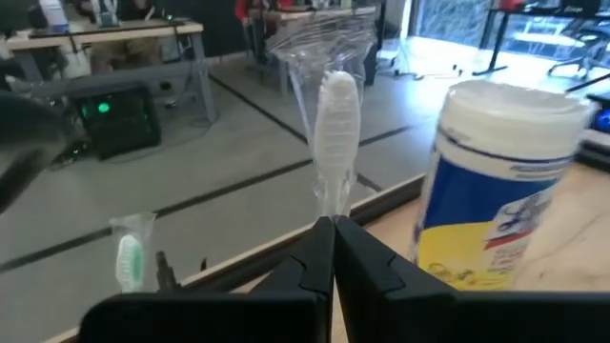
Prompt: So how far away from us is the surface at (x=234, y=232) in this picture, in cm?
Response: 174.1 cm

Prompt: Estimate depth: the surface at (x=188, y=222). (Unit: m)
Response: 1.826 m

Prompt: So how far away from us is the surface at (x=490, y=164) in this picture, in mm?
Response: 240 mm

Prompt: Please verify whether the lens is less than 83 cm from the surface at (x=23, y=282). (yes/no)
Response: No

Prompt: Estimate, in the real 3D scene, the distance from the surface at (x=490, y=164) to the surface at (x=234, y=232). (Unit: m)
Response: 1.633 m

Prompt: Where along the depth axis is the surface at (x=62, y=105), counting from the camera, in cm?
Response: 245.6 cm

